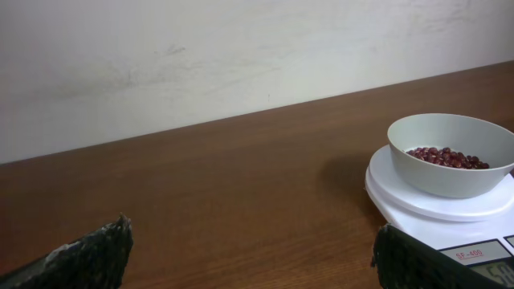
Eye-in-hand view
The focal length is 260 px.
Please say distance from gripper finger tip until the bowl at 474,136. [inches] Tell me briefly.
I'd put it at 13.0 inches.

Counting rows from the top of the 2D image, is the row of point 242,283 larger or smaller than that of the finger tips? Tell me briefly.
The row number is larger for point 242,283.

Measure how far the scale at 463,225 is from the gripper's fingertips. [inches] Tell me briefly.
Distance is 10.3 inches.

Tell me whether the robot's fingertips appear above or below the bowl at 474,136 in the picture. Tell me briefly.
In the picture, the robot's fingertips are below the bowl at 474,136.

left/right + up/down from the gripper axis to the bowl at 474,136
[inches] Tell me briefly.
Shift 10.0 inches right and 2.0 inches down.

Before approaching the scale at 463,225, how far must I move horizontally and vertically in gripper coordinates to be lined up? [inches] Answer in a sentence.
It's 8.0 inches right and 4.4 inches down in the gripper's frame.

